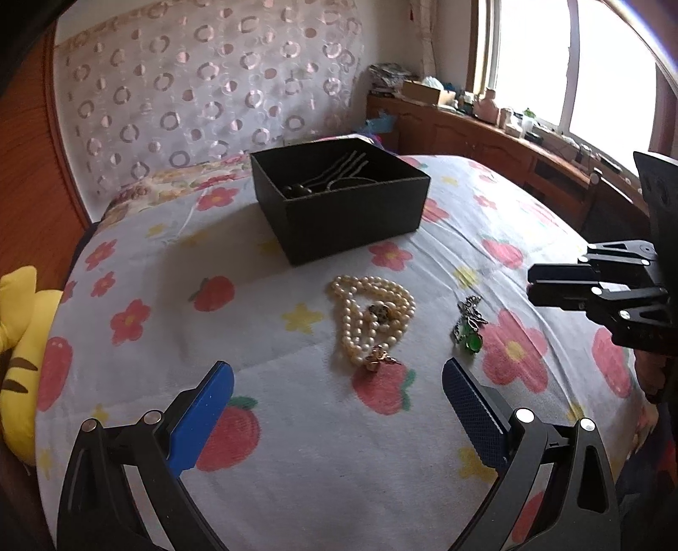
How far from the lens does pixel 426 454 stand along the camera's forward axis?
10.7 cm

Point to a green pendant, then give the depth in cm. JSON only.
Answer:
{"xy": [468, 328], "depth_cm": 16.0}

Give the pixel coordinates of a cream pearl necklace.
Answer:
(373,316)

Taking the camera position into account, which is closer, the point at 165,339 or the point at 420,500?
the point at 420,500

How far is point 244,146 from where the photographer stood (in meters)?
1.700

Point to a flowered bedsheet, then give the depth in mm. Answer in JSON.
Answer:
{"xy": [296, 424], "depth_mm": 120}

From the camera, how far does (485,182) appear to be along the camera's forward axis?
34.7cm

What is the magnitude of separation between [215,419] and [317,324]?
9.1 cm

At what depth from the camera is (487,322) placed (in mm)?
163

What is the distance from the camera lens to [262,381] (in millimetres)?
135

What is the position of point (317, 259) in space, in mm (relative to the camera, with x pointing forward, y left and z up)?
(203, 17, 23)

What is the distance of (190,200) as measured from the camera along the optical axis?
0.932 ft

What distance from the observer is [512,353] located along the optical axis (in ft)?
0.480

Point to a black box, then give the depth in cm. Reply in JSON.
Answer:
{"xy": [339, 221], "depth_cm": 18.5}

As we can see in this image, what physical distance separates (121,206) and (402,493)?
1.260 meters

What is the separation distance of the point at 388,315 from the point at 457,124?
160.9cm

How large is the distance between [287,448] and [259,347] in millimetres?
63

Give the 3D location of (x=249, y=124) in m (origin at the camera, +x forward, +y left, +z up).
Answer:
(1.600, 0.672, 1.232)

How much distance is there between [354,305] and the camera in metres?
0.170

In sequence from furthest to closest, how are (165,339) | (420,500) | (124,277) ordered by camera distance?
1. (124,277)
2. (165,339)
3. (420,500)

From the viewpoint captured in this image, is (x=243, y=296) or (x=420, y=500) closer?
(x=420, y=500)
